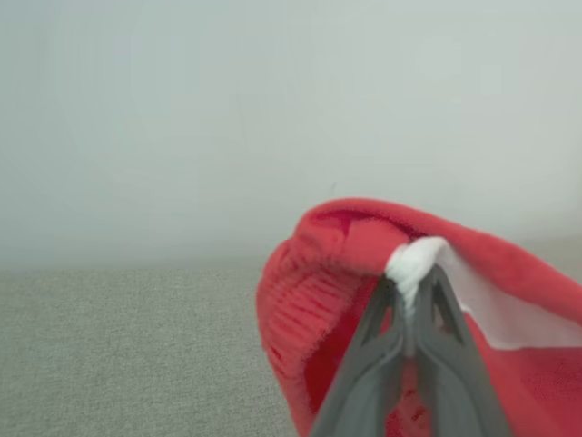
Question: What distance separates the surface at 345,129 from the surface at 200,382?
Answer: 35.3 centimeters

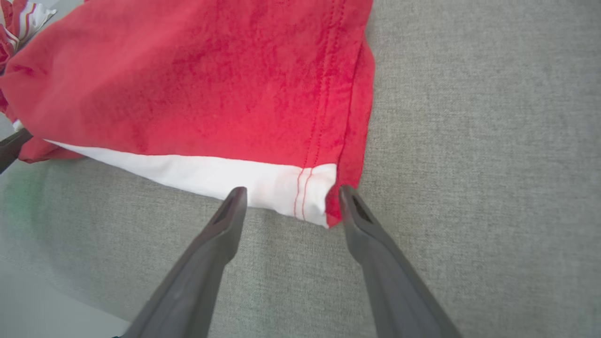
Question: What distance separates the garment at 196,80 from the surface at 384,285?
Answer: 14.5 centimeters

